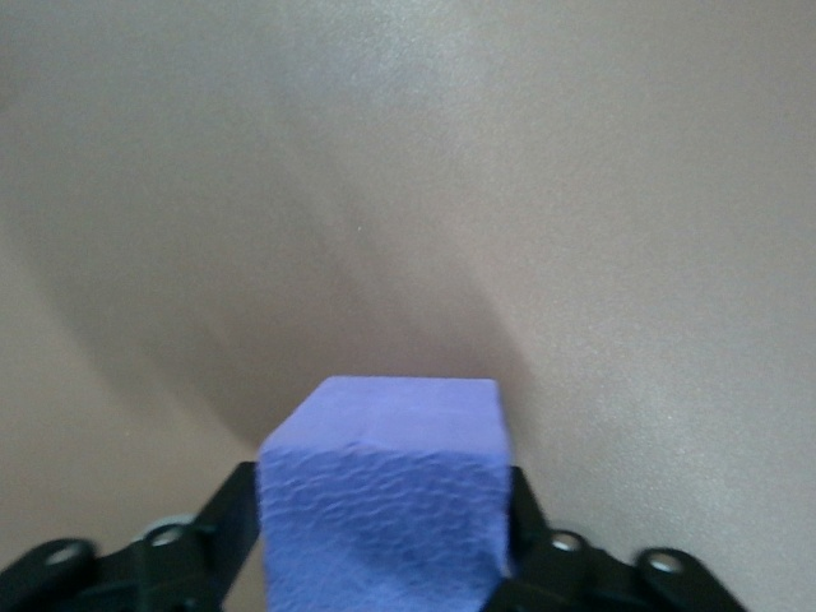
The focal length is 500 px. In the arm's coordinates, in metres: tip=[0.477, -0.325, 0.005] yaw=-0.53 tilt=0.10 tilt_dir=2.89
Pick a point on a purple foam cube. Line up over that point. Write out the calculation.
Purple foam cube: at (384, 490)
Spot straight below the gripper: (380, 498)
Offset right in the picture ~ 0.009 m
Offset up in the picture ~ 0.027 m
Picture right, in the arm's axes = (cos(yaw), sin(yaw)) = (cos(-0.53), sin(-0.53)) = (0.863, -0.506)
Picture up, in the arm's axes = (-sin(yaw), cos(yaw)) = (0.506, 0.863)
Move = offset right * picture right + offset up * picture up = 0.009 * (0.863, -0.506) + 0.027 * (0.506, 0.863) = (0.021, 0.019) m
Target = tip + move = (0.477, -0.325) + (0.021, 0.019) = (0.498, -0.306) m
Distance to move = sqrt(0.021**2 + 0.019**2) = 0.028 m
Lined up before the move (within 0.02 m)? 0.028 >= 0.02, so no
